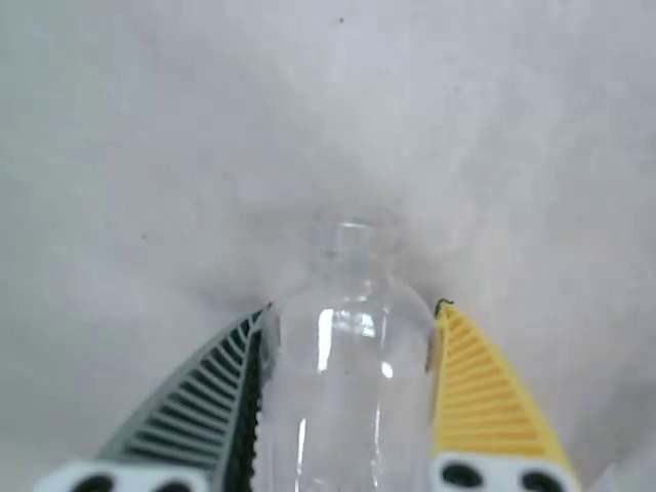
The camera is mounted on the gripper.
Seen from the camera, the surface at (454, 31) lies at a depth of 4 inches.
Between the surface at (77, 368) and the surface at (241, 93), the one more in the foreground is the surface at (241, 93).
The z-distance from the camera to the surface at (285, 133) is 4 inches.
The camera sees the surface at (511, 276) at a depth of 5 inches.
